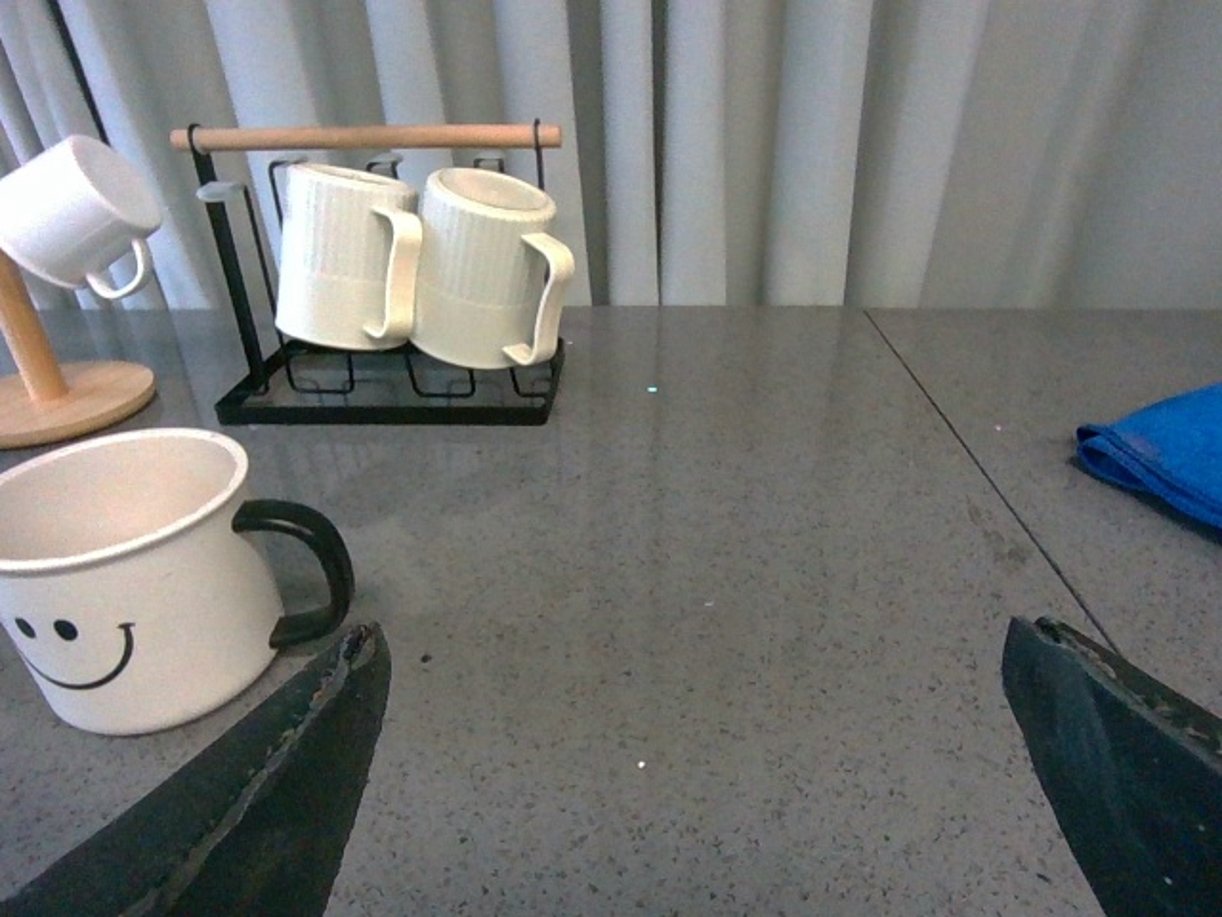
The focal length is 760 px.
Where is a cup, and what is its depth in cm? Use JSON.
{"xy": [115, 595], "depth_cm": 25.0}
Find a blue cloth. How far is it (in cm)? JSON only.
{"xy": [1169, 461], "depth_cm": 40.5}
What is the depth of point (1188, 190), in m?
0.666
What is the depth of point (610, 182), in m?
0.679
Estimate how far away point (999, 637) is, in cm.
32.3
